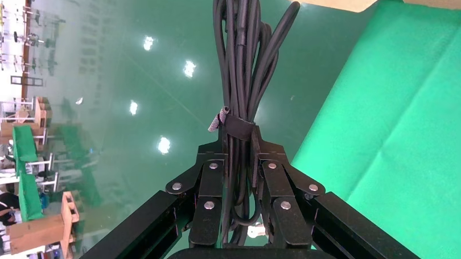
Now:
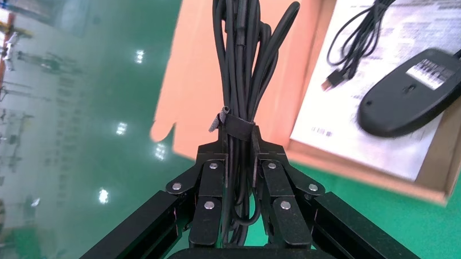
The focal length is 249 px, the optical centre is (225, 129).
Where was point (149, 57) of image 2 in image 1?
out of view
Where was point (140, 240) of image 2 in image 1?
on the gripper
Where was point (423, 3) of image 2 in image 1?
out of view
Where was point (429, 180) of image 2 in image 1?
out of view
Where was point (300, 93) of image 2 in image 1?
out of view
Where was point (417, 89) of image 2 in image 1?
out of view
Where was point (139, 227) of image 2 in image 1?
on the gripper
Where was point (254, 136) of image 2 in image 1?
on the gripper
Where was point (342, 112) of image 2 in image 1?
out of view
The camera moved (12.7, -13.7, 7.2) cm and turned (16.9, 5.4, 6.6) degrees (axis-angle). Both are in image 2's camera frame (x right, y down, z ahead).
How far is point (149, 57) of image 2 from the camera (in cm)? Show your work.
Same point in image 1: out of view, so can't triangulate
Depth by eye ≈ 56.6 cm
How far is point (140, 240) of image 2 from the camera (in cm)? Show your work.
Same point in image 1: it moves with the camera, so can't triangulate
Depth by eye ≈ 8.3 cm
